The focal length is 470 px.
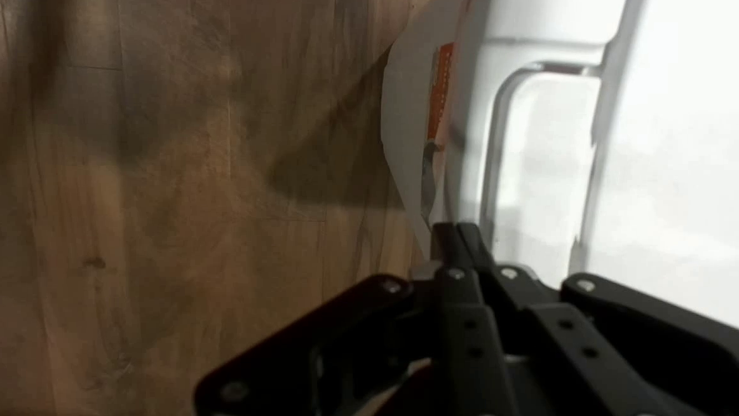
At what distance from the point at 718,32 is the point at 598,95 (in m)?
0.042

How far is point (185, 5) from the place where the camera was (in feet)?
2.191

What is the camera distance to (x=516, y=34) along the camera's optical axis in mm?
160

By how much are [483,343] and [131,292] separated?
80.8 centimetres

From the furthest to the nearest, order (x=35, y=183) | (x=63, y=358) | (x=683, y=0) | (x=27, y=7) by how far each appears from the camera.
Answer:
(x=63, y=358)
(x=35, y=183)
(x=27, y=7)
(x=683, y=0)

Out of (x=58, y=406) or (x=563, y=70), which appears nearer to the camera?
(x=563, y=70)

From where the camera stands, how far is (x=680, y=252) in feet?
0.577

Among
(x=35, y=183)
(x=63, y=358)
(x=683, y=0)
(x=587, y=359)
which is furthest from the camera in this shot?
(x=63, y=358)

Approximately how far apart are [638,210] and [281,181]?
2.053 feet

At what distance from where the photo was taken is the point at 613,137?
0.163m

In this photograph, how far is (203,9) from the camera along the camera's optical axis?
671 mm

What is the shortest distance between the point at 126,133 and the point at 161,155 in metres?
0.057

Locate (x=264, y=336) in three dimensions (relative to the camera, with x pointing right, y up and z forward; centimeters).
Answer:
(-18.4, -22.6, 81.9)

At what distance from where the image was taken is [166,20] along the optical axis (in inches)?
26.40

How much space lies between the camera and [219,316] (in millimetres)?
801

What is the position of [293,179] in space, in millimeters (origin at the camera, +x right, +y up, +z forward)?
(-121, 45, 747)

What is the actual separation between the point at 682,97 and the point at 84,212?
0.798 m

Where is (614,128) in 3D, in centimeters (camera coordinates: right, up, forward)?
(8.6, 2.8, 16.2)

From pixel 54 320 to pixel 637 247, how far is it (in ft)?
2.898

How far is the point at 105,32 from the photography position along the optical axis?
26.33 inches

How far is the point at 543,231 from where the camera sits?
0.572 feet

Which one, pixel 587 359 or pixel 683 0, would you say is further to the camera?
pixel 683 0
